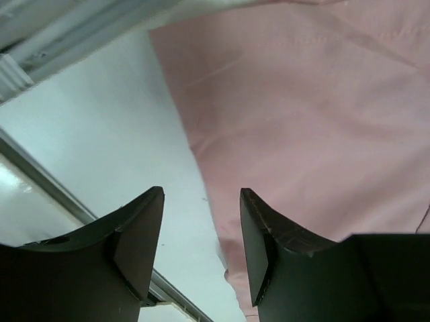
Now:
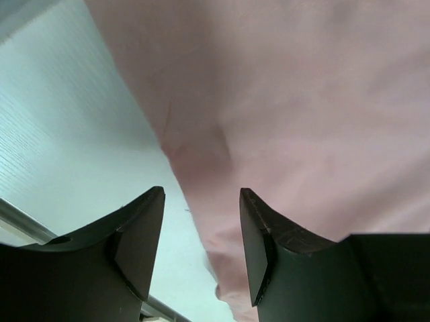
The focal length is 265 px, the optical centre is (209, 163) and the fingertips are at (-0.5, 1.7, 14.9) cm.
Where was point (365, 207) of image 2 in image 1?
[355, 203]
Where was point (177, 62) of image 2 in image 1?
[209, 78]
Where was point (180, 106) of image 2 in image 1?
[208, 113]
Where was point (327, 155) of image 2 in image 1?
[323, 157]
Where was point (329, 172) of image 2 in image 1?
[325, 171]
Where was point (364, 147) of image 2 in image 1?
[354, 151]
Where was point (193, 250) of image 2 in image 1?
[207, 236]
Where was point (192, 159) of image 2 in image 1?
[213, 156]
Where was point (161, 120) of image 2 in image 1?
[192, 124]
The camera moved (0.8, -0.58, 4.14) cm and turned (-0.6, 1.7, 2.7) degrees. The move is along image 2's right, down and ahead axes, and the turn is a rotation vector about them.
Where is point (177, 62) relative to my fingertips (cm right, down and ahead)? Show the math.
In image 1: (209, 78)
Lens distortion: small
Without the rotation = (209, 78) rotated by (0.6, -1.7, -2.7) degrees = (197, 75)
Parallax in x = 197 - 177 = 20 px
Pixels from centre = 197 - 209 = -12 px
Depth = (focal length * move right - pixels from centre * move ahead) / parallax = (265 * 0.8 - (-12) * 4.14) / 20 = (212 - (-49.68)) / 20 = 261.68 / 20 = 13.1 cm
Right of the camera = (x - centre x) * depth / focal length = (177 - 209) * 13.1 / 265 = -1.6 cm
Down from the camera = (y - centre y) * depth / focal length = (62 - 163) * 13.1 / 265 = -5.0 cm
Offset = (right, down, depth) - fingertips = (-1.6, -5.0, 13.1) - (-0.5, 1.7, 14.9) = (-1.1, -6.7, -1.8) cm
Between the fingers? no
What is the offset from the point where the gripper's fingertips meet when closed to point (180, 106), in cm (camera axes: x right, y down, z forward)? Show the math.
In image 1: (208, 113)
Lens distortion: small
Without the rotation = (208, 113) rotated by (0.6, -1.7, -2.7) degrees = (198, 110)
Parallax in x = 198 - 180 = 18 px
Pixels from centre = 198 - 209 = -11 px
Depth = (focal length * move right - pixels from centre * move ahead) / parallax = (265 * 0.8 - (-11) * 4.14) / 18 = (212 - (-45.54)) / 18 = 257.54 / 18 = 14.3 cm
Right of the camera = (x - centre x) * depth / focal length = (180 - 209) * 14.3 / 265 = -1.6 cm
Down from the camera = (y - centre y) * depth / focal length = (106 - 163) * 14.3 / 265 = -3.1 cm
Offset = (right, down, depth) - fingertips = (-1.6, -3.1, 14.3) - (-0.5, 1.7, 14.9) = (-1.1, -4.8, -0.6) cm
Between the fingers? no
